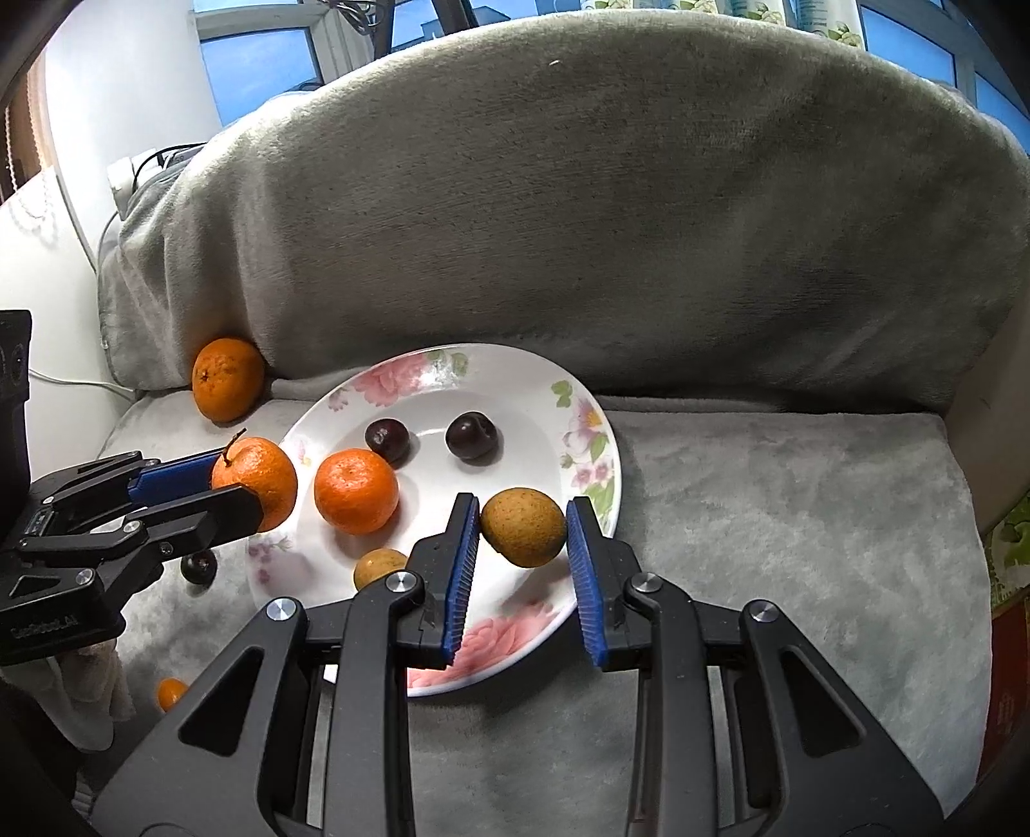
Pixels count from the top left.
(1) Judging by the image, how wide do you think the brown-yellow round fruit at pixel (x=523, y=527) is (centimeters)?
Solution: roughly 2.7 cm
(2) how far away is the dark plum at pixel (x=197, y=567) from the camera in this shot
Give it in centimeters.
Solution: roughly 16.1 cm
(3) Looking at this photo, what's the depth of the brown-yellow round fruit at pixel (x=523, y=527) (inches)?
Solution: roughly 4.4 in
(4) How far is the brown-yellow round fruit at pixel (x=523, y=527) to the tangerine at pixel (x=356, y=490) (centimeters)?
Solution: roughly 8.7 cm
